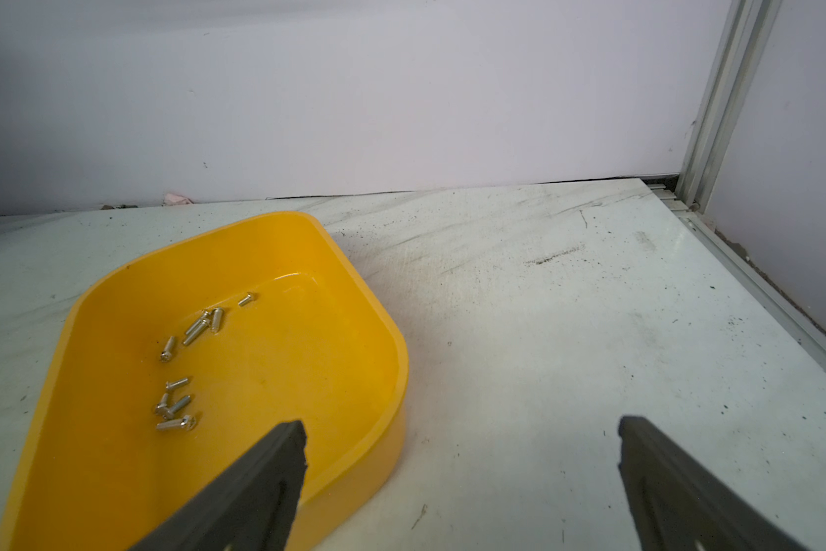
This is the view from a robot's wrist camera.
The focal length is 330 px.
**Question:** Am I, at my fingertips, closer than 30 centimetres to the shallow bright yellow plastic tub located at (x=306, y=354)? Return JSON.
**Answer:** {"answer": true}

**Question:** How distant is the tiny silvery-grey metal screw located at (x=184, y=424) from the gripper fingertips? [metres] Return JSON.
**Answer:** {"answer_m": 0.229}

